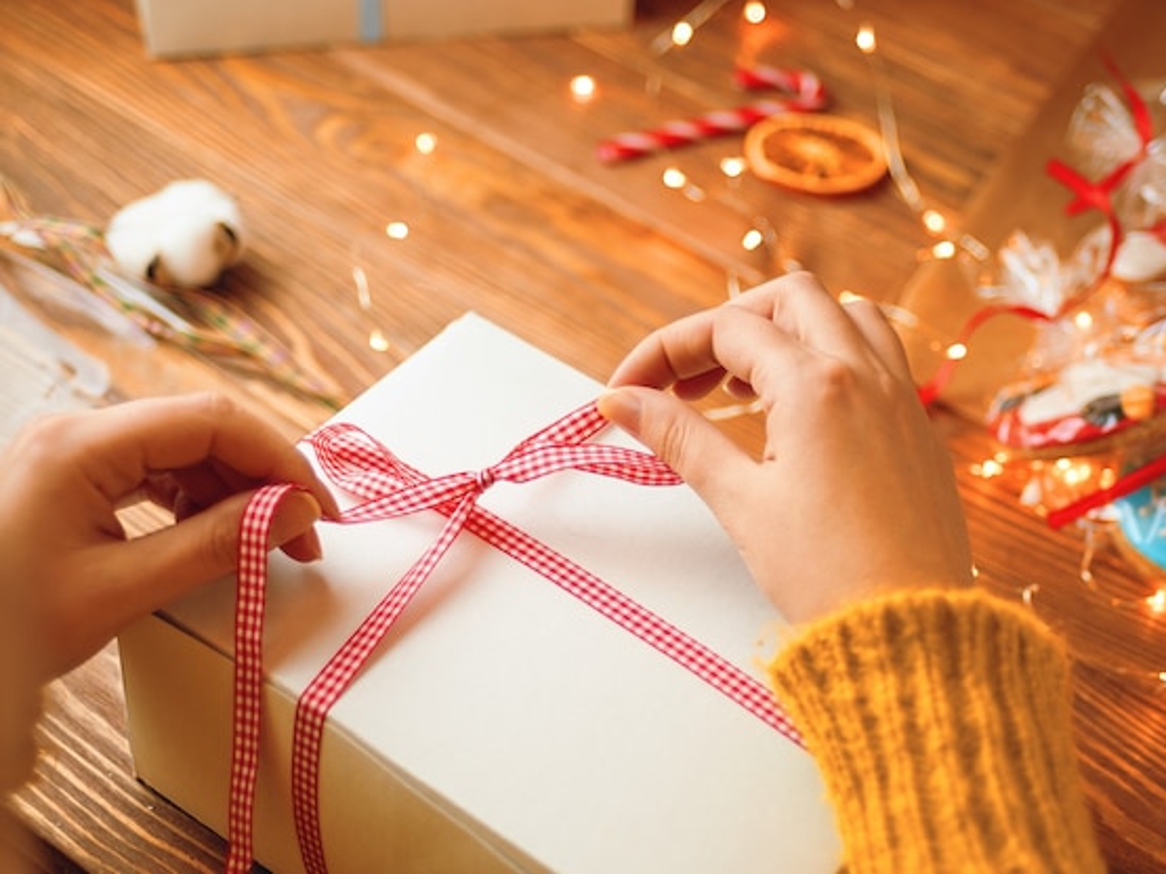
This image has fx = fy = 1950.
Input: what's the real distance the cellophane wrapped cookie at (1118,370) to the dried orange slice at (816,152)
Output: ~20.4cm.
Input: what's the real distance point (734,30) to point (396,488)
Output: ~43.3cm.
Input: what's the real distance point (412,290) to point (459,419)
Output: ~17.5cm.
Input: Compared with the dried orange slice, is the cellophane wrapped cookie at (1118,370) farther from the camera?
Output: No.
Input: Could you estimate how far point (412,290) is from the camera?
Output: ~82.3cm.
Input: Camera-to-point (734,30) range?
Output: ~98.4cm.
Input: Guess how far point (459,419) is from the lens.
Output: ~66.1cm.
